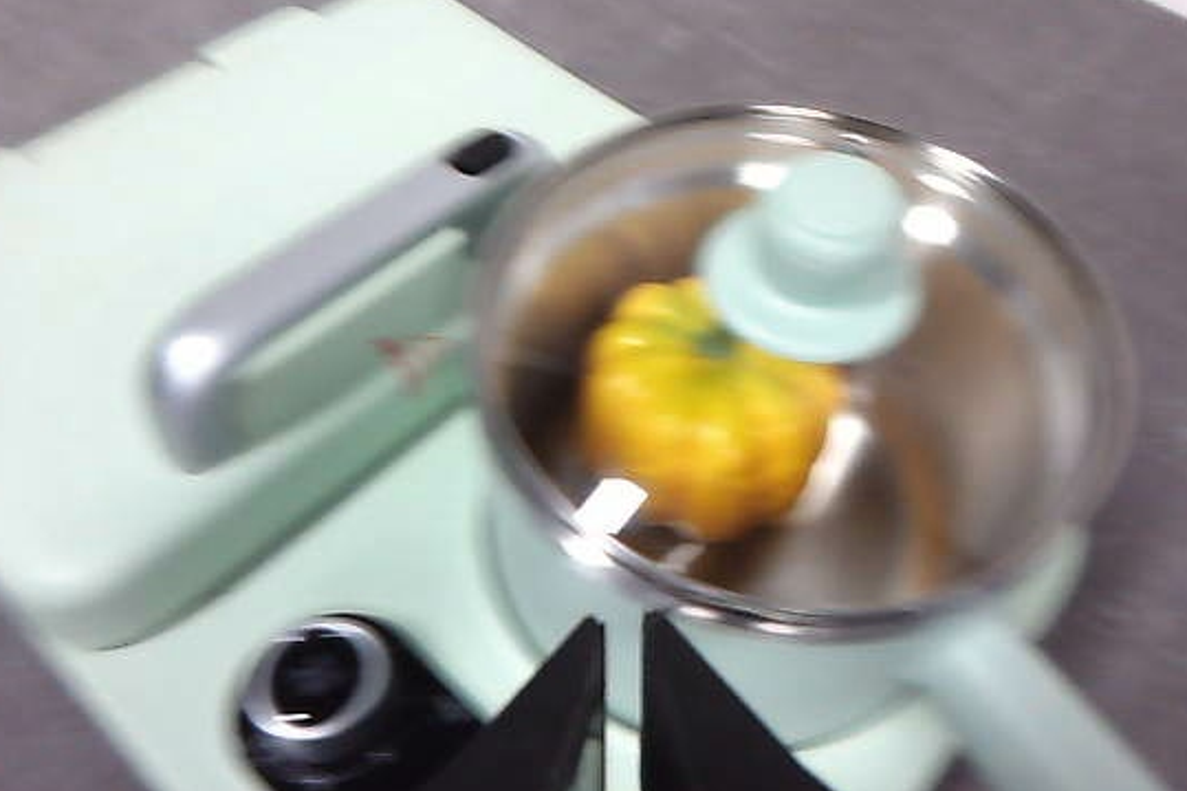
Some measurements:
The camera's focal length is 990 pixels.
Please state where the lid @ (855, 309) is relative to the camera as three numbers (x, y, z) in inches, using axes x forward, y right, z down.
(8.5, 2.0, -0.9)
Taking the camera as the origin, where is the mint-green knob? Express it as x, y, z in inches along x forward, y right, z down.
(8.2, 1.5, -1.2)
